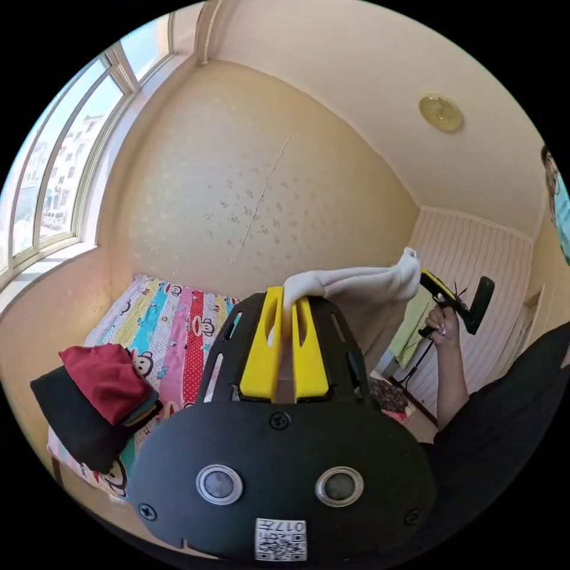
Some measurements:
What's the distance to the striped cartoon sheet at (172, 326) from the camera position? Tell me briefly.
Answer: Somewhere near 1.02 m.
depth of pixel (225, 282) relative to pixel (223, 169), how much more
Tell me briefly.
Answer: Close to 0.47 m.
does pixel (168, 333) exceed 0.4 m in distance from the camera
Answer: Yes.
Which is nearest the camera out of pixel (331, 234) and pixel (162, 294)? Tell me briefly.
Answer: Pixel (162, 294) is nearer the lens.
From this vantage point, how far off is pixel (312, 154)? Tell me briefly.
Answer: Pixel (312, 154) sits about 1.52 m away.
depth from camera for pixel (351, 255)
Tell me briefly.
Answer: Pixel (351, 255) sits about 2.31 m away.
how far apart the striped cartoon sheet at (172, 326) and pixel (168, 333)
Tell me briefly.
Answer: I'd say 0.08 m.
